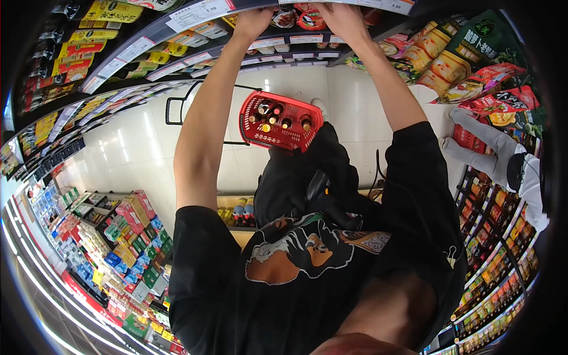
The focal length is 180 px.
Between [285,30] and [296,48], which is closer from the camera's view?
[285,30]

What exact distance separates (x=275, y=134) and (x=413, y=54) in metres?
0.987

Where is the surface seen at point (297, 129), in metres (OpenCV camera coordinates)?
(0.140, -0.296, 1.237)

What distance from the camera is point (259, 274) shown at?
0.215 meters

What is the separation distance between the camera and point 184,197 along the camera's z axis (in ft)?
0.754

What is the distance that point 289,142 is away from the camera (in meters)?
1.146

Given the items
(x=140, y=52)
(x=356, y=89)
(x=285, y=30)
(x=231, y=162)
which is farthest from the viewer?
(x=231, y=162)

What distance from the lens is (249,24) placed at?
0.244 metres

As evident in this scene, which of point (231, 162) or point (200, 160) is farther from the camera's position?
point (231, 162)

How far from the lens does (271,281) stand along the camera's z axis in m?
0.208

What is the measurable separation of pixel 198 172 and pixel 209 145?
0.044 m

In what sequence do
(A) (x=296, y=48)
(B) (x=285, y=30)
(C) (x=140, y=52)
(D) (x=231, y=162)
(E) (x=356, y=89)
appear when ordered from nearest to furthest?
(C) (x=140, y=52) < (B) (x=285, y=30) < (A) (x=296, y=48) < (E) (x=356, y=89) < (D) (x=231, y=162)

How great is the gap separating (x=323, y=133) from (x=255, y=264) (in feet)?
2.278

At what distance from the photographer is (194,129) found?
0.239m

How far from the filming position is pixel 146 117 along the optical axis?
317.0 cm

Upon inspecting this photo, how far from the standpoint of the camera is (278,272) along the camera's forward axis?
0.224 metres

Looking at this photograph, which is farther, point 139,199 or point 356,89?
point 139,199

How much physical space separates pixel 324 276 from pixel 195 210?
0.192 meters

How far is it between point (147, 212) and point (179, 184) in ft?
6.472

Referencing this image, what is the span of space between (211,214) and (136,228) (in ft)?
6.655

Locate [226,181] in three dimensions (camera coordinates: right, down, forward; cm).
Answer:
(-46.3, 8.7, 160.0)

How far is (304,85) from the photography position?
115.4cm

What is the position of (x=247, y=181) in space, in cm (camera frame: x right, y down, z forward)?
(-25.7, 8.2, 157.9)
